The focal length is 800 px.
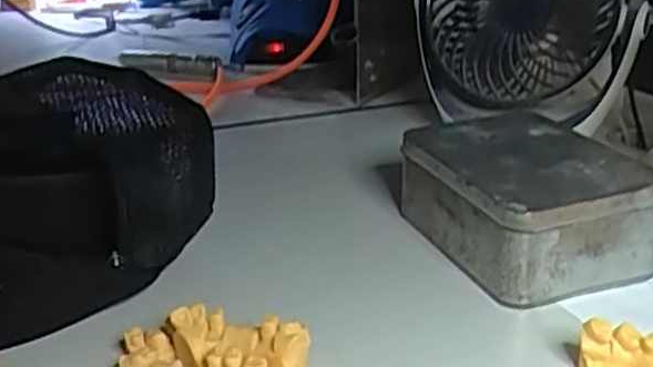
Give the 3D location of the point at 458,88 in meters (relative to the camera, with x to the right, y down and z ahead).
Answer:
(0.094, -0.068, 0.569)

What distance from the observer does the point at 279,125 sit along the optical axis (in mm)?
635

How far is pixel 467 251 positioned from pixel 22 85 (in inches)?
11.83

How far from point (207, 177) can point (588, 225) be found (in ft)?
0.61

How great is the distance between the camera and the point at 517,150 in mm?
426

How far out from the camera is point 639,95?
624mm

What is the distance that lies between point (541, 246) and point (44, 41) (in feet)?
2.58

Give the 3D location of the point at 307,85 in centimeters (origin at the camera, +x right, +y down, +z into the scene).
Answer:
(-1.7, -8.8, 71.8)

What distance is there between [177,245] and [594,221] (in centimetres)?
20.3

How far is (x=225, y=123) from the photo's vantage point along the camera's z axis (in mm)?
621

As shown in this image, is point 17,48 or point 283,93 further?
point 17,48

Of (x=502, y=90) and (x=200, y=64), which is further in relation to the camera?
(x=200, y=64)

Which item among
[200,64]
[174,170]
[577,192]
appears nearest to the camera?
[577,192]

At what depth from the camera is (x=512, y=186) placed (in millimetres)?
378

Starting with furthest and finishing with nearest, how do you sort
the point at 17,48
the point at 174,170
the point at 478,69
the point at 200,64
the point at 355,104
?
the point at 17,48
the point at 200,64
the point at 355,104
the point at 478,69
the point at 174,170

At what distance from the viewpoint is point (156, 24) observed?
0.90 metres

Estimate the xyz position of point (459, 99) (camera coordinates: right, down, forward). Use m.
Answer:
(0.098, -0.062, 0.583)

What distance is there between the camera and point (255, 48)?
784 mm

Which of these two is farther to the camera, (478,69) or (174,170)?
(478,69)

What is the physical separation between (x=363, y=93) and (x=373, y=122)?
0.03 meters

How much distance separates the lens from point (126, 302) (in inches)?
15.17

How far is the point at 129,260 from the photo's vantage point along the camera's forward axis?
384mm

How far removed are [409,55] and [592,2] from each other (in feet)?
0.72
